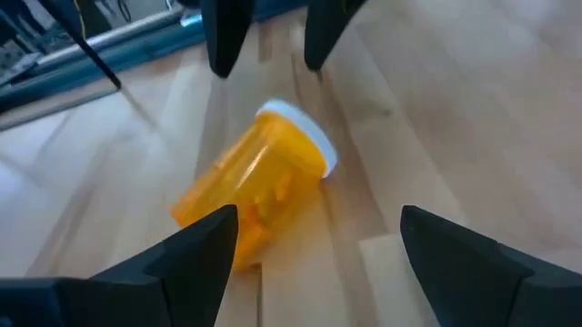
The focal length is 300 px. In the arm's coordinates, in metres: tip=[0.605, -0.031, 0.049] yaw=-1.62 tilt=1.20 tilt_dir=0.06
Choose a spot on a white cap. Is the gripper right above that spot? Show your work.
White cap: at (304, 130)
Going straight down, the gripper lands at: (334, 252)
Gap right in the image ≈ -0.002 m
Gap up in the image ≈ 0.035 m
Image right, in the arm's axes = (cos(yaw), sin(yaw)) = (cos(-1.62), sin(-1.62)) = (-0.049, -0.999)
Image up, in the arm's axes = (-sin(yaw), cos(yaw)) = (0.999, -0.049)
Move = gap right × image right + gap up × image up = -0.002 × (-0.049, -0.999) + 0.035 × (0.999, -0.049) = (0.035, 0.000) m
Target = tip + move = (0.605, -0.031) + (0.035, 0.000) = (0.640, -0.031) m
Distance to move = √(0.035² + 0.000²) = 0.035 m
Lined up (within 0.02 m)? 0.035 ≥ 0.02, so no
